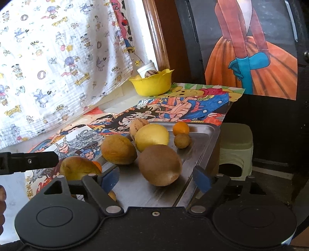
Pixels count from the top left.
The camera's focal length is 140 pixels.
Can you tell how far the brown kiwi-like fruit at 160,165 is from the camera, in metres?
0.17
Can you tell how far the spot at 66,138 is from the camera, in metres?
0.37
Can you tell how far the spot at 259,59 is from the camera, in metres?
0.55
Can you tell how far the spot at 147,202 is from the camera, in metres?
0.17
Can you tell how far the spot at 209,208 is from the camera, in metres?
0.05
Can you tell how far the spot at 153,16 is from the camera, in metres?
0.57
